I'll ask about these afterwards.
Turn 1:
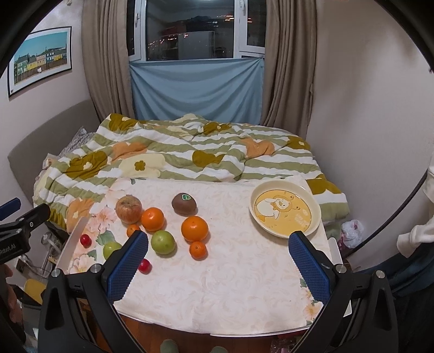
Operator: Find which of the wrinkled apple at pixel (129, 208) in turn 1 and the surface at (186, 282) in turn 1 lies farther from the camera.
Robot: the wrinkled apple at pixel (129, 208) in turn 1
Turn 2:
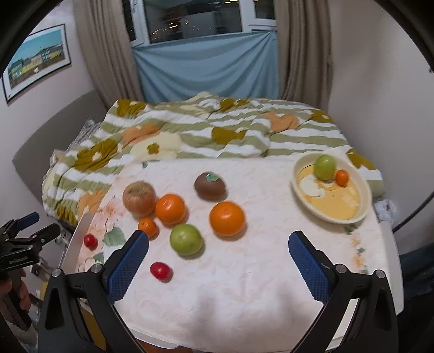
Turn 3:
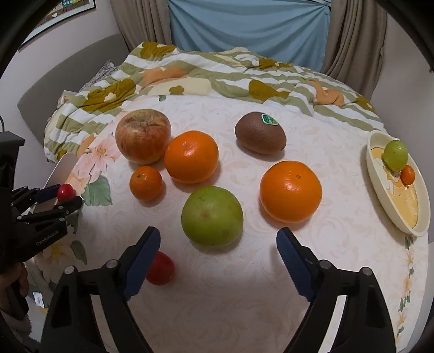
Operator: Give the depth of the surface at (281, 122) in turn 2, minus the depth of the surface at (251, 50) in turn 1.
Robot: -0.273 m
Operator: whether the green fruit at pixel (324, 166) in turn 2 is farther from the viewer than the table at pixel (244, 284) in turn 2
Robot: yes
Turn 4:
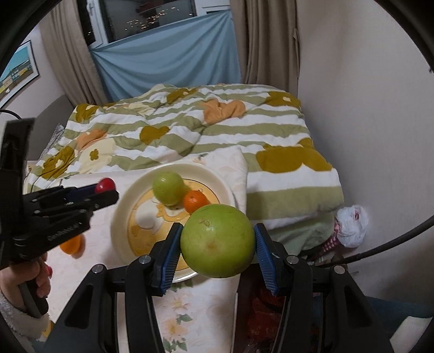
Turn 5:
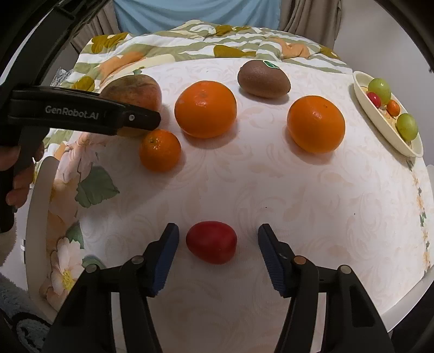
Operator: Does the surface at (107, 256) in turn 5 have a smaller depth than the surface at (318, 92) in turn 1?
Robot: yes
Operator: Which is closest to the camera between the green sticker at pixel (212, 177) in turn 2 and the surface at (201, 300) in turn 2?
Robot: the surface at (201, 300) in turn 2
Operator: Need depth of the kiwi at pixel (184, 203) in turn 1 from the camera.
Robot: 0.396 m
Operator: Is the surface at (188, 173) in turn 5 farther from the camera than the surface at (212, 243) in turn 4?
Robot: yes
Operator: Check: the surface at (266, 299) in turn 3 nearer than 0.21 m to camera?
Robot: yes
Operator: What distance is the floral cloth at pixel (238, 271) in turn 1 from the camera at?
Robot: 0.303 m
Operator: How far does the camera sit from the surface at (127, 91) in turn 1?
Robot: 1.209 m
